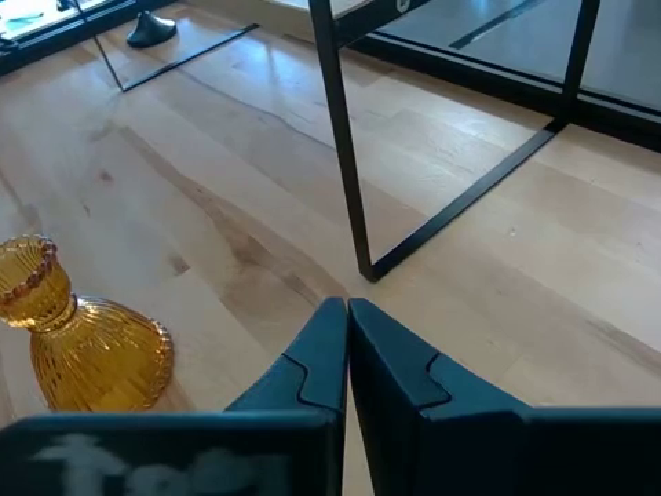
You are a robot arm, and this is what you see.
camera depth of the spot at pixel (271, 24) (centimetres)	18.6
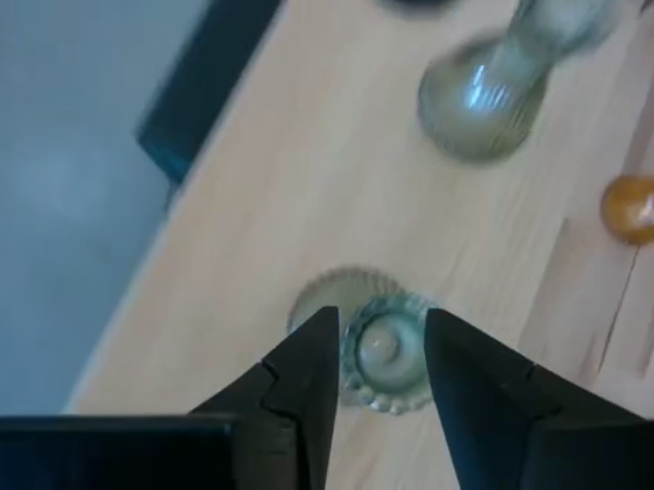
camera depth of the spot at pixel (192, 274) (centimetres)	23.2
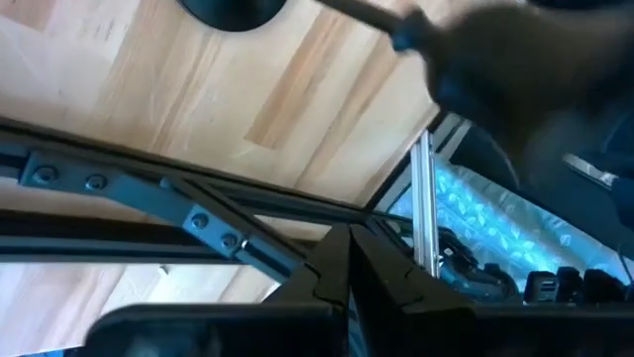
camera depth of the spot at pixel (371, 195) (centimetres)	37.0
